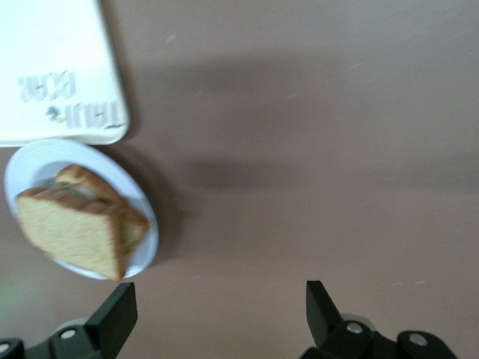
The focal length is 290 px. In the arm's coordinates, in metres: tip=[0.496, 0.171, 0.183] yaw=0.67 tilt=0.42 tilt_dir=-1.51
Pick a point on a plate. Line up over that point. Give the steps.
Plate: at (34, 166)
Where the gripper would land: (270, 161)
Error right in the picture: about -0.298 m
Error up in the picture: about -0.019 m
Picture right, in the arm's axes = (cos(yaw), sin(yaw)) = (cos(0.67), sin(0.67)) = (0.784, 0.621)
Picture up, in the arm's axes = (-sin(yaw), cos(yaw)) = (-0.621, 0.784)
Move = error right * picture right + error up * picture up = -0.298 * (0.784, 0.621) + (-0.019) * (-0.621, 0.784) = (-0.222, -0.200) m
Target = tip + move = (0.496, 0.171) + (-0.222, -0.200) = (0.274, -0.029) m
Length of the move = sqrt((-0.222)^2 + (-0.200)^2) = 0.299 m
Lined up before moving (within 0.02 m)? 0.299 >= 0.02, so no
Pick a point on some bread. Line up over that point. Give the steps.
Bread: at (73, 228)
Where the gripper would land: (270, 161)
Error right in the picture: about -0.220 m
Error up in the picture: about -0.075 m
Picture right, in the arm's axes = (cos(yaw), sin(yaw)) = (cos(0.67), sin(0.67)) = (0.784, 0.621)
Picture up, in the arm's axes = (-sin(yaw), cos(yaw)) = (-0.621, 0.784)
Move = error right * picture right + error up * picture up = -0.220 * (0.784, 0.621) + (-0.075) * (-0.621, 0.784) = (-0.126, -0.195) m
Target = tip + move = (0.496, 0.171) + (-0.126, -0.195) = (0.370, -0.024) m
Length of the move = sqrt((-0.126)^2 + (-0.195)^2) = 0.232 m
Lined up before moving (within 0.02 m)? 0.232 >= 0.02, so no
